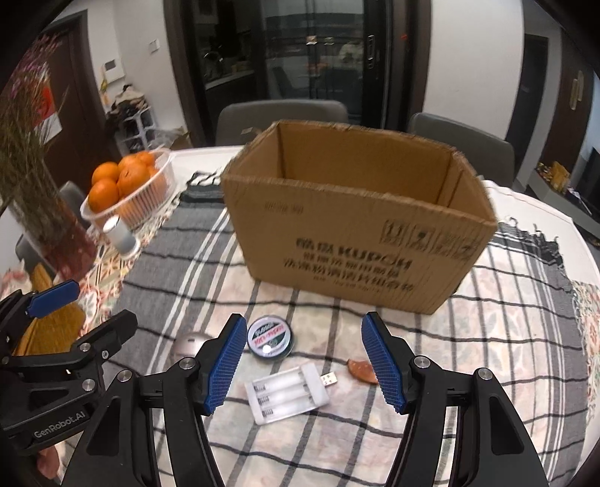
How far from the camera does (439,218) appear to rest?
0.140m

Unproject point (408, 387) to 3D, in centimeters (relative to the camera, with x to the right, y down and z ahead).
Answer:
(3.7, 4.6, 6.7)

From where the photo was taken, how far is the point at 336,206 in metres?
0.162

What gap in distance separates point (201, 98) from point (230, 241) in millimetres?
1654

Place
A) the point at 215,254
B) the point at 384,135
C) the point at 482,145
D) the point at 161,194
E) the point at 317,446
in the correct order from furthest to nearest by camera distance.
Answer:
the point at 482,145 → the point at 161,194 → the point at 215,254 → the point at 384,135 → the point at 317,446

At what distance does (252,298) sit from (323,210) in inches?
6.13

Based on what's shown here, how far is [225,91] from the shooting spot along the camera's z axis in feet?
5.159

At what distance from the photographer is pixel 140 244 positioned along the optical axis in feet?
1.156

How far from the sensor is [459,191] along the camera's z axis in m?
0.210

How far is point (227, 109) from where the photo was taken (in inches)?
20.95

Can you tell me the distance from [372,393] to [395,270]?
12.6 centimetres

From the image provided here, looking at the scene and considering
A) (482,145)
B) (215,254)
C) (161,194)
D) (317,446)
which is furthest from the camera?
(482,145)

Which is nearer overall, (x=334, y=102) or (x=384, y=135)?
(x=384, y=135)

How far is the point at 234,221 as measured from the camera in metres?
0.210

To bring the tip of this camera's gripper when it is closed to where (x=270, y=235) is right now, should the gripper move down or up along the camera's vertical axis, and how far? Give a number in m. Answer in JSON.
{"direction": "up", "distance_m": 0.057}

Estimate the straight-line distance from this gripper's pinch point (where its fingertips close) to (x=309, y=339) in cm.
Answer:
12.3

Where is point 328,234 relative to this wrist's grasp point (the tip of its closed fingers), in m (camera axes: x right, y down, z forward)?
(0.019, -0.055, 0.058)

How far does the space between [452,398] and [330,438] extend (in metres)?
0.165

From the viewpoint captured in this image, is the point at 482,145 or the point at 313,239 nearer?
the point at 313,239

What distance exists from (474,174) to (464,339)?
19.2cm

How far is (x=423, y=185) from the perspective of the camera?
0.874 ft

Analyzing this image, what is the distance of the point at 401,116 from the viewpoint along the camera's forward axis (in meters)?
1.168

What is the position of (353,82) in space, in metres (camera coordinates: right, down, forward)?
(0.298, -1.041, 1.054)

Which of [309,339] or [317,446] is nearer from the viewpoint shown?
[317,446]

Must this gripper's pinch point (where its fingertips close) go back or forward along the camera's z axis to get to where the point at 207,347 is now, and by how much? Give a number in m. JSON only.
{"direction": "back", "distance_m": 0.043}

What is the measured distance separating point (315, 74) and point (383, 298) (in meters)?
1.408

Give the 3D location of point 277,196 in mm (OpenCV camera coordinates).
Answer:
(-19, -46, 170)
